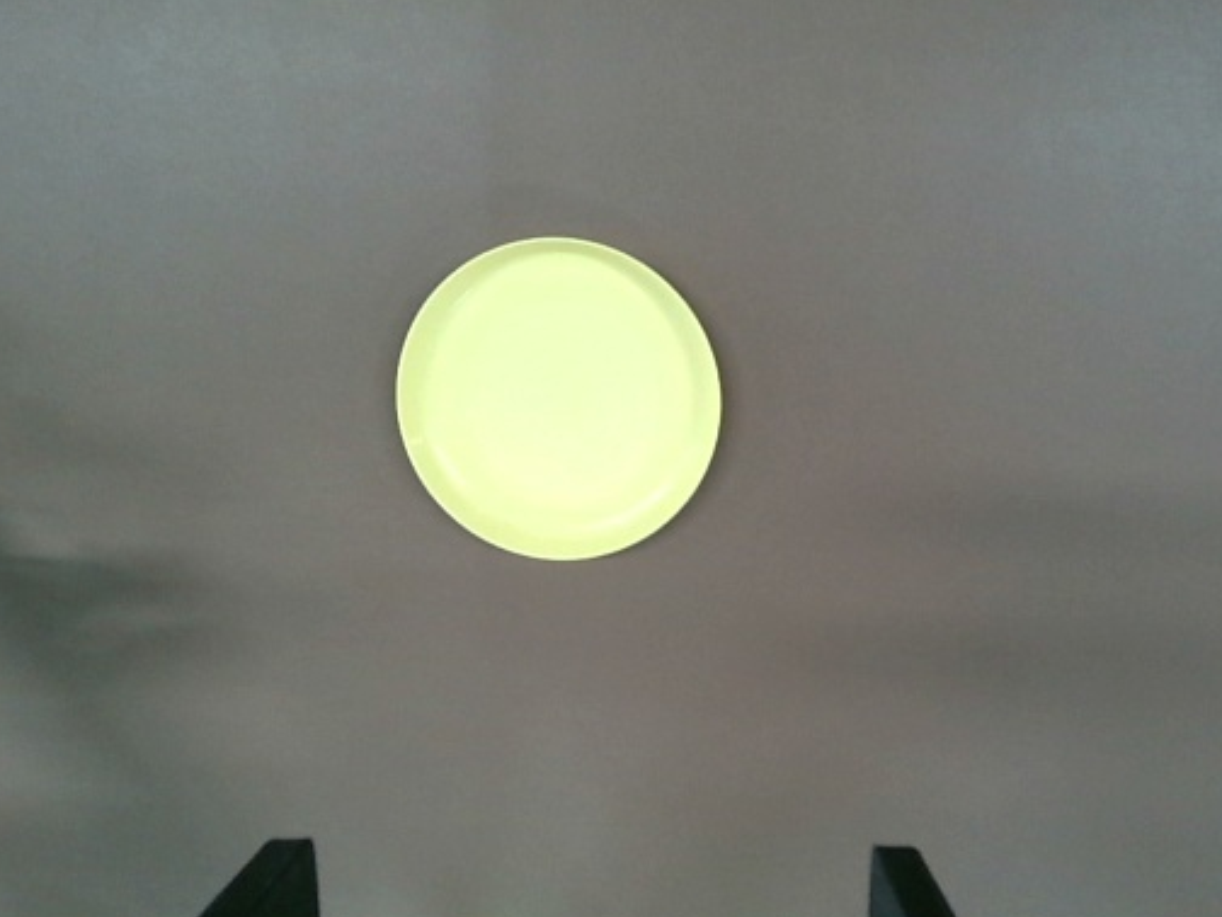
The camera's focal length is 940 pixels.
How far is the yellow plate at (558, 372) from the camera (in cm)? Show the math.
Actual span ≈ 18.5 cm
Edges: (558, 238), (558, 559)
Span in pixels = 559 − 238 = 321 px
Depth = focal length × actual span / span in pixels = 940 × 18.5 / 321 = 54.2 cm
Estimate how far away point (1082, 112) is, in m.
0.50
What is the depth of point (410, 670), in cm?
60.5
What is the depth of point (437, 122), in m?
0.51
